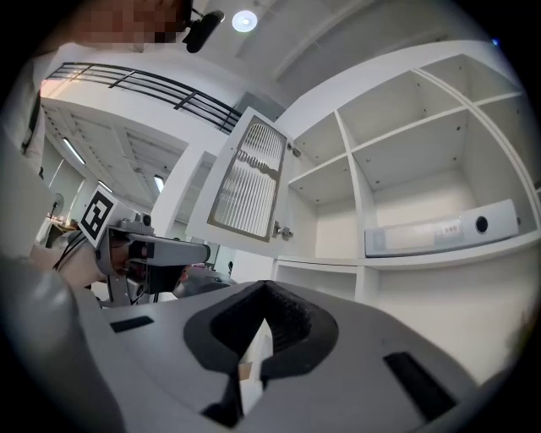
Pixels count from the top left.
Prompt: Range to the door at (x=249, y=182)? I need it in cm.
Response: 43.4

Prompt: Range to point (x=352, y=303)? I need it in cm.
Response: 6.2

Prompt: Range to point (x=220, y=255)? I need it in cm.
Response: 578.9

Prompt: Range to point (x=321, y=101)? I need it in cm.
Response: 101.7

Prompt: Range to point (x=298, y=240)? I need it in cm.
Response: 52.2

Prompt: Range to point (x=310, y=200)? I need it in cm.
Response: 62.4

